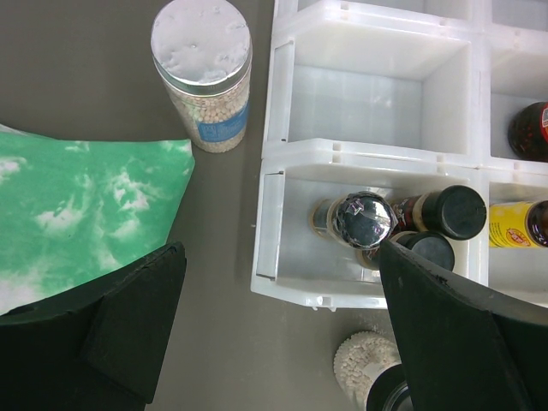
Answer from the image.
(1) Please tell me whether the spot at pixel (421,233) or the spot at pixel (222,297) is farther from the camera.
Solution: The spot at pixel (222,297).
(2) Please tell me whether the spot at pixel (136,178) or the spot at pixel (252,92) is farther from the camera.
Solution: The spot at pixel (252,92).
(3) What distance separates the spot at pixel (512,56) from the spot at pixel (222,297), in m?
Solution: 0.351 meters.
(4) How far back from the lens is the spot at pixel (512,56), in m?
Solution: 0.303 meters.
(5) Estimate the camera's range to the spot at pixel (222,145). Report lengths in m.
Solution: 0.304 meters.
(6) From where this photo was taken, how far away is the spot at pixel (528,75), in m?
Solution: 0.332 meters.
